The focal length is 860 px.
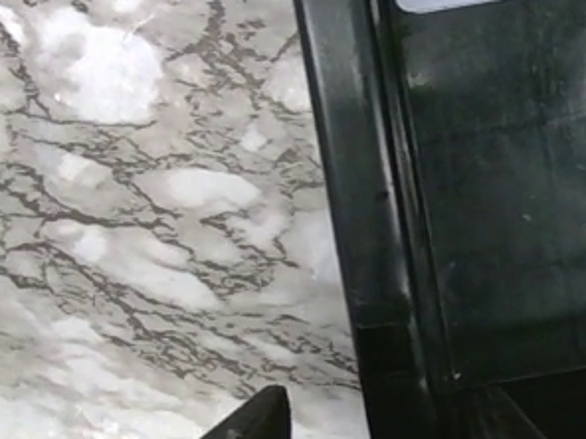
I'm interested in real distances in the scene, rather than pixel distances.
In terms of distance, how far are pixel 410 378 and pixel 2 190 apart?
118mm

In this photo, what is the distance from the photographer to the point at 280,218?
0.639 feet

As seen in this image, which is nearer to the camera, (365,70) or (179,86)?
(365,70)

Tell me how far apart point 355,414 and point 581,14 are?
0.100 m

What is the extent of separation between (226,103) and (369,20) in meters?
0.079

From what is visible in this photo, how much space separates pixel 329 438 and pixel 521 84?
9.1cm

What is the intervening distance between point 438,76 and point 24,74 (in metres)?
0.091

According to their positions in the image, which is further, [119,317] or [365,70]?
[119,317]

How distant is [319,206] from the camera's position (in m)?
0.193

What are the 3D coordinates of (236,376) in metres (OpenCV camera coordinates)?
(-0.012, 0.036, 0.200)

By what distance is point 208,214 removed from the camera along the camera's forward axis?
197 millimetres

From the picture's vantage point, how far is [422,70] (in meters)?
0.178

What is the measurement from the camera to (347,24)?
11.9 cm

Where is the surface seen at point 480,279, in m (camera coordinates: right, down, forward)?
(0.040, 0.013, 0.179)

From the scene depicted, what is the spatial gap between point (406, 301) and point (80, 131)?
0.104 m

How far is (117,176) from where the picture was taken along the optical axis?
199mm

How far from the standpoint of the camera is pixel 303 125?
19.2 cm

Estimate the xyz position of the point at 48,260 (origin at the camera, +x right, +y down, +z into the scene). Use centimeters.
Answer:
(-5.4, 1.0, 20.4)

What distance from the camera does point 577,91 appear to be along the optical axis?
0.567 feet

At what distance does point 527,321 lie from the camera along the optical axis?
0.583 feet
